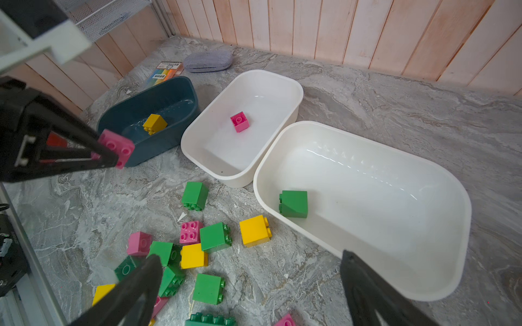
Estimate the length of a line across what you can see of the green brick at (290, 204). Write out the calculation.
Real span ≈ 4.2 cm
Opposite edges: (279, 204), (307, 204)
Span in the image = 307 − 279 = 28 px
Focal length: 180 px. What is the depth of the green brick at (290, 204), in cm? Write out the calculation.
Depth = focal length × real span / span in the image = 180 × 4.2 / 28 = 27.0 cm
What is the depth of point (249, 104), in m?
0.45
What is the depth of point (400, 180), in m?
0.27
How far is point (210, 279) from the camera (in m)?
0.27
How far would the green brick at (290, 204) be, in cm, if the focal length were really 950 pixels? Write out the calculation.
Depth = focal length × real span / span in the image = 950 × 4.2 / 28 = 142.5 cm
